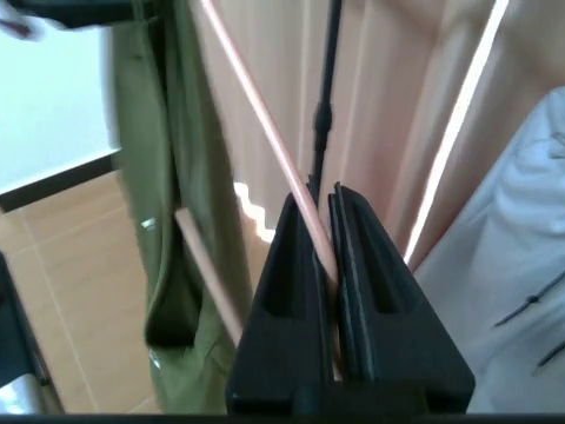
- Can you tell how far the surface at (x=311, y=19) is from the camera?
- Roughly 75.7 cm.
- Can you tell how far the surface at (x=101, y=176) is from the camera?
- Roughly 180.8 cm.
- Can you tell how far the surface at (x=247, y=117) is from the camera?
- Roughly 118.4 cm.
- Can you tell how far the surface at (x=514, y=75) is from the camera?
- Roughly 50.5 cm.
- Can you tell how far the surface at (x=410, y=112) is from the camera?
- Roughly 64.1 cm.
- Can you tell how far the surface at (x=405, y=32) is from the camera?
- Roughly 57.9 cm.
